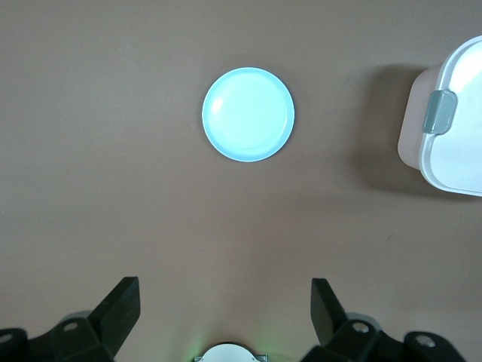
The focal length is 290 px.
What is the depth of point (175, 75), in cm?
59.1
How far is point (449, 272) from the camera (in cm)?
66.4
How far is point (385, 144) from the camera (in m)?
0.608
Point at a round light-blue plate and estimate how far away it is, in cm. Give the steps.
Position in the image: (247, 115)
Endpoints: (248, 67), (248, 161)
Span in the image = 161 - 67 = 94 px
True span ~ 18.6 cm
Distance from the camera = focal length * true span / span in the image = 290 * 18.6 / 94 = 57.4 cm
